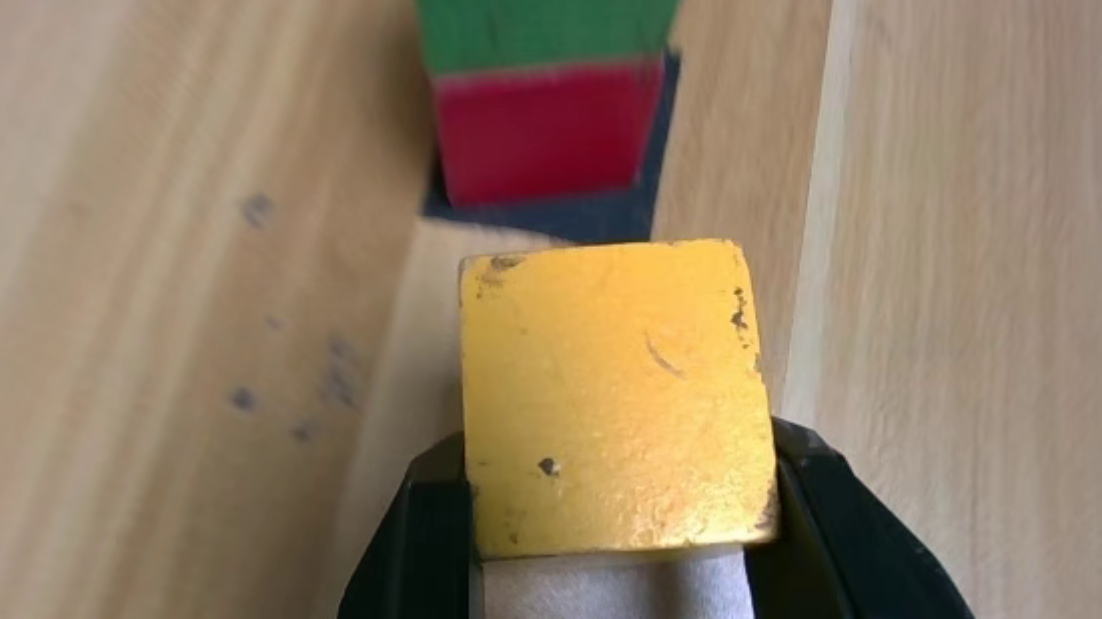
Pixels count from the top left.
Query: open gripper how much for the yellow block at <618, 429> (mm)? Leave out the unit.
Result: 40
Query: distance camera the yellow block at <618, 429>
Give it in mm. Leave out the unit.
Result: 106
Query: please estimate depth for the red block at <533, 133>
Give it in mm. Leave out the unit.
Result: 151
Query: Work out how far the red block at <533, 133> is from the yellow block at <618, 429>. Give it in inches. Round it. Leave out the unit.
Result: 3
